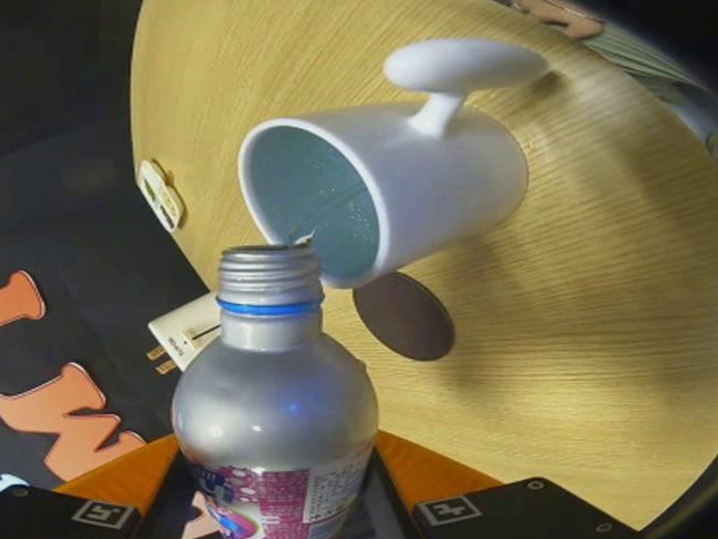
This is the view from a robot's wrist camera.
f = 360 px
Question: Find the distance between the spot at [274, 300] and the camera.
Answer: 3.5 inches

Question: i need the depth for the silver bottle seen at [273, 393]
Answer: 3.4 inches

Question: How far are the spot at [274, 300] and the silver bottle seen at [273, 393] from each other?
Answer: 1.1 inches

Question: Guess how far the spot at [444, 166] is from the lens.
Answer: 4.1 inches

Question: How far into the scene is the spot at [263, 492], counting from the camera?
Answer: 3.3 inches

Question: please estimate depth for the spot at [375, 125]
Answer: 3.8 inches

